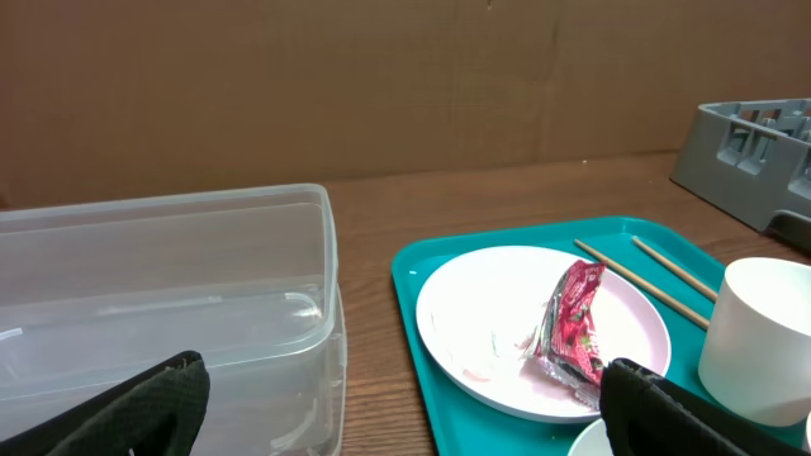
Work out how far left or right the cup at (755, 355) is from the claw.
Right 202mm.
Is the fingertip distance to the plate at (485, 293) shorter than 140mm?
No.
From the tips of the fingers, how far forward along the approach axis is the cup at (755, 355)?
108mm.
